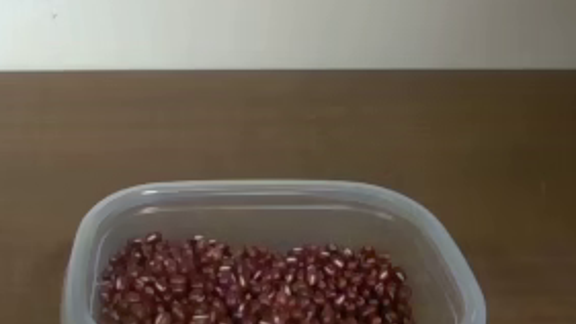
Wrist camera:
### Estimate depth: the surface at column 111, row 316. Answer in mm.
261 millimeters

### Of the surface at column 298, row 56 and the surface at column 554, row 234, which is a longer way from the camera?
The surface at column 298, row 56

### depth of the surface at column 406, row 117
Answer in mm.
571 millimeters

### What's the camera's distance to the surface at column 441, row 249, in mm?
293 millimeters

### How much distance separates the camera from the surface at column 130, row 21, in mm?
592 millimeters

